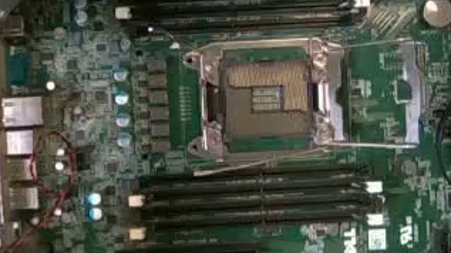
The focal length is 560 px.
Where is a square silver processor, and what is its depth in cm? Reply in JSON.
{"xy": [265, 87], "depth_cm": 35.6}
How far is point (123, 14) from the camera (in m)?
0.34
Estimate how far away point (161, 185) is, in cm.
35.5
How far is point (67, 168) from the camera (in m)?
0.36
